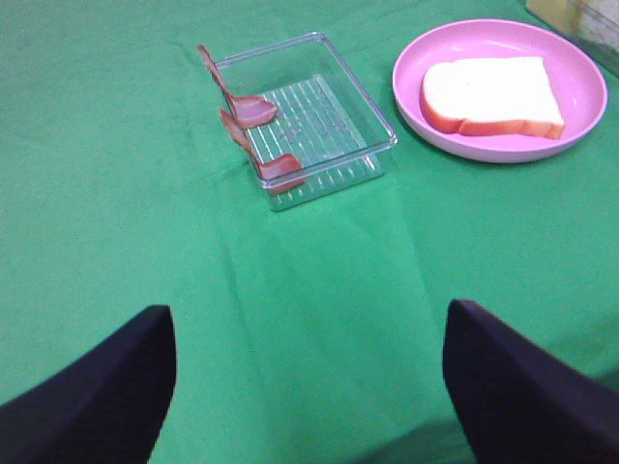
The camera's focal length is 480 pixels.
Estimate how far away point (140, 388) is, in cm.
9.8
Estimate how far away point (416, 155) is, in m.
0.48
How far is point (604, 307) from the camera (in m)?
0.38
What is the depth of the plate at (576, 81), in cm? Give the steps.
Real size ≈ 20.5 cm
Opposite edges: (394, 90), (606, 90)
Size in pixels = 606 - 394 = 212 px
Depth = focal length · real size / size in pixels = 480 · 20.5 / 212 = 46.4 cm
